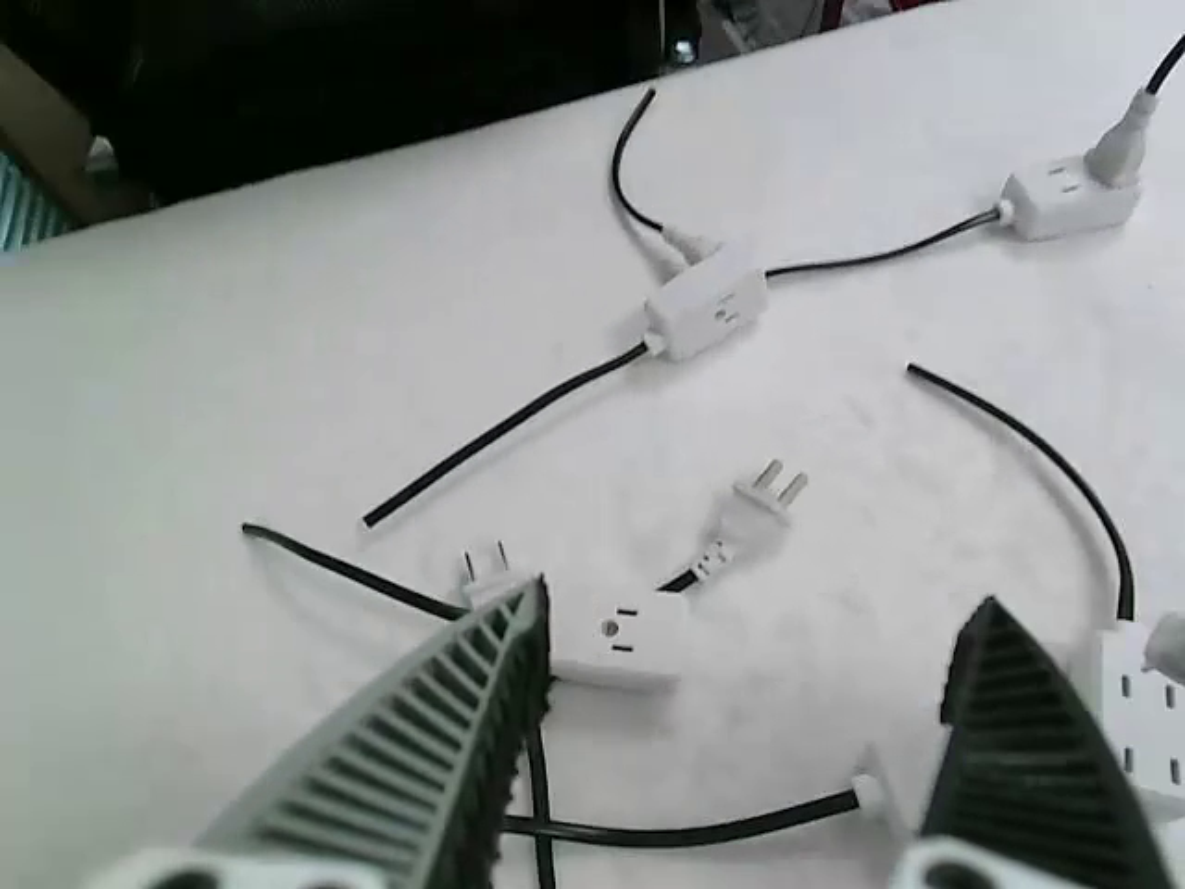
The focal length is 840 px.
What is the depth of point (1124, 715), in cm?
23.0
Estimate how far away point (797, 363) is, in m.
0.308
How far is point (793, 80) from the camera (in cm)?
37.7
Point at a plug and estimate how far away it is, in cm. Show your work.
Pixel: (717, 297)
Edge pixels: (647, 338), (761, 269)
Span in the image = √((761 - 647)² + (338 - 269)²) = 133 px
True span ≈ 4.9 cm
Depth = focal length · true span / span in the image = 840 · 4.9 / 133 = 30.9 cm
